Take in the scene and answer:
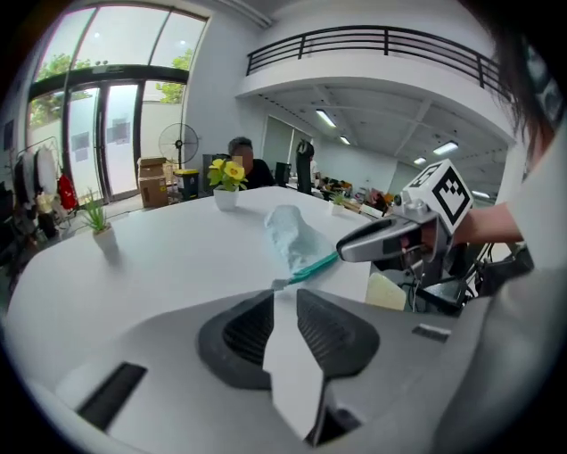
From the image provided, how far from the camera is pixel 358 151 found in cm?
467.4

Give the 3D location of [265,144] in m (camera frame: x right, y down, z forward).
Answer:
(-0.572, -2.583, 3.751)

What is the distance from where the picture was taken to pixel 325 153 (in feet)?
17.468

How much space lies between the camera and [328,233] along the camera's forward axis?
39.1 cm

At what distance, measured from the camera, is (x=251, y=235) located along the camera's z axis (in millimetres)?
317

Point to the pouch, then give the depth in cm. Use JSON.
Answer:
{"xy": [292, 235], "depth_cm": 26.7}

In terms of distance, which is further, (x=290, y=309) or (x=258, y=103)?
(x=258, y=103)

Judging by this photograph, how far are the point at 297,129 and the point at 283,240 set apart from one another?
5600 mm

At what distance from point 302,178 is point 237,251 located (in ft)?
3.637

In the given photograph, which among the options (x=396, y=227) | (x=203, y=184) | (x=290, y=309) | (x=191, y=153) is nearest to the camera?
(x=396, y=227)

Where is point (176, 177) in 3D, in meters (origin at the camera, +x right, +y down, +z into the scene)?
(-1.977, -0.918, 2.016)

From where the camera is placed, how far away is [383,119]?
225.9 cm

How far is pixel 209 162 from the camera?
2.289 m

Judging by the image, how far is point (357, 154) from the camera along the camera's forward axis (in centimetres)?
475.6

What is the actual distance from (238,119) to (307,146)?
9.306 feet

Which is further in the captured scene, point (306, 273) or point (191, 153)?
point (191, 153)

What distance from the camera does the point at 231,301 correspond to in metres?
0.079

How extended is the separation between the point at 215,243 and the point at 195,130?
10.573ft
